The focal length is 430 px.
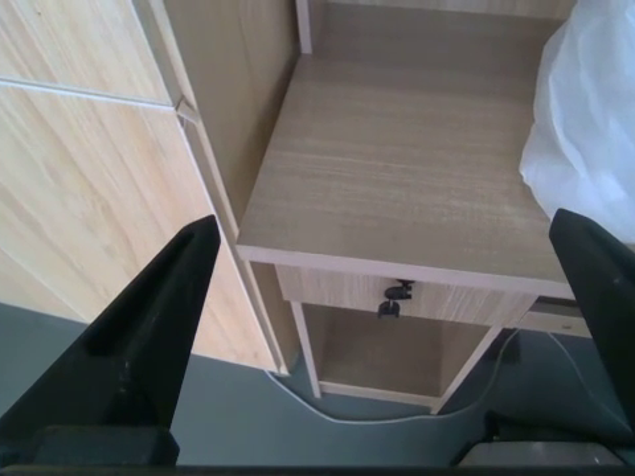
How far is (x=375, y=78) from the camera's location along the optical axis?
56.9 centimetres

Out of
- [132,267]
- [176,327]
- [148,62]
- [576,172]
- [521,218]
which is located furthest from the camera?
[132,267]

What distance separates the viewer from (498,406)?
3.226ft

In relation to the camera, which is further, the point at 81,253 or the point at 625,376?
the point at 81,253

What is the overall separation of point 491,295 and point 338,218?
18.4cm

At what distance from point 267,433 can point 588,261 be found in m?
1.01

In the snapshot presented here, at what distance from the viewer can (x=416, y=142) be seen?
0.50 meters

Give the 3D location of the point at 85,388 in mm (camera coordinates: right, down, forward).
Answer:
(-40, 26, 78)

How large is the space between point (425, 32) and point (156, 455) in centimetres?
67.6

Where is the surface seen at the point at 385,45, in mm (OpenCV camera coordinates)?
(96, -268, 611)

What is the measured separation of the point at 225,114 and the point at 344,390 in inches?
28.10

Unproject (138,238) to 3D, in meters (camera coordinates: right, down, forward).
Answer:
(-0.236, 0.001, 0.597)

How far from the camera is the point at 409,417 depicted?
0.99m

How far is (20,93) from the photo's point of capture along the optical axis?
41.7 cm

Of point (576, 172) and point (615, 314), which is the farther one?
point (576, 172)

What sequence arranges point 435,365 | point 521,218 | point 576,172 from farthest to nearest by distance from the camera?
point 435,365
point 521,218
point 576,172

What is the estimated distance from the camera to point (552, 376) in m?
1.01

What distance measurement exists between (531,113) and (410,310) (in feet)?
0.92

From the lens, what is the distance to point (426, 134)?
50.6cm

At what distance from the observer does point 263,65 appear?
0.52 meters

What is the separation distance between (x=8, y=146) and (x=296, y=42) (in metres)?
0.36

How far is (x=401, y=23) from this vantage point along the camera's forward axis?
644 mm

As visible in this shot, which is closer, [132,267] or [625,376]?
[625,376]
